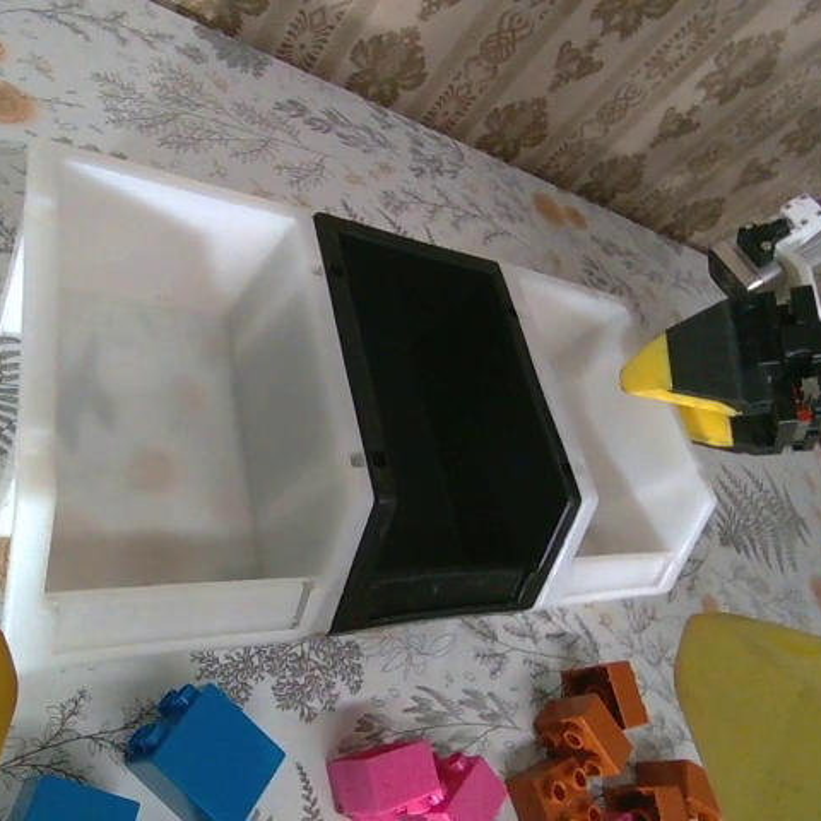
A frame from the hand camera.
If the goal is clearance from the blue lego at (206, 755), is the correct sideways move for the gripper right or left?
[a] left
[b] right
[b] right
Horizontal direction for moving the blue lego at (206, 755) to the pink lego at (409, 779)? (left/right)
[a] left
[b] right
[b] right
